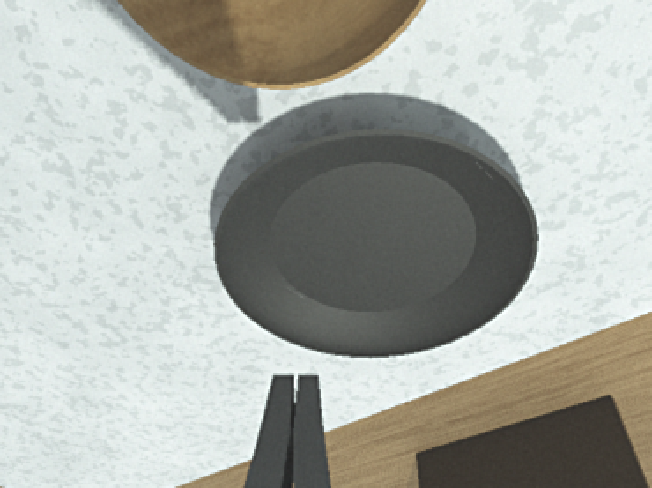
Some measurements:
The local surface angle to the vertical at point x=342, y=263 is 90°.
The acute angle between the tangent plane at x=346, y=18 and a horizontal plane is 56°.
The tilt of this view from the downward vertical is 44°.
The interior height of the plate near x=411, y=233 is 16 millimetres.
